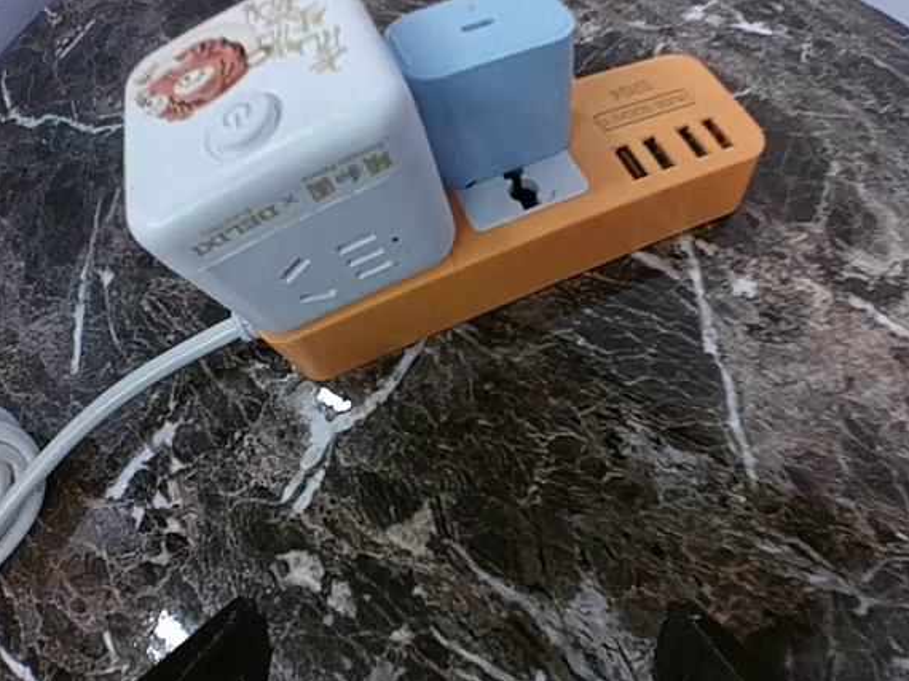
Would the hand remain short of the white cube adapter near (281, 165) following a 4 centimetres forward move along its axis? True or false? False.
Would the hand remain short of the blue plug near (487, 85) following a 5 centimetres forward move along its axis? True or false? True.
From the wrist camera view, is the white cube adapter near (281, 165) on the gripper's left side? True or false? True.
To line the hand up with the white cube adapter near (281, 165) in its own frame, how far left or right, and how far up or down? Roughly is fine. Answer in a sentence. Shift 3 centimetres left and 8 centimetres up.
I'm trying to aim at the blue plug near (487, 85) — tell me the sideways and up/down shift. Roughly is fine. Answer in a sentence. Adjust 0 centimetres right and 9 centimetres up.
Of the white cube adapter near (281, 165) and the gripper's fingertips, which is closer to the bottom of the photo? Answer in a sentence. The gripper's fingertips are nearer the bottom of the photo than the white cube adapter near (281, 165).
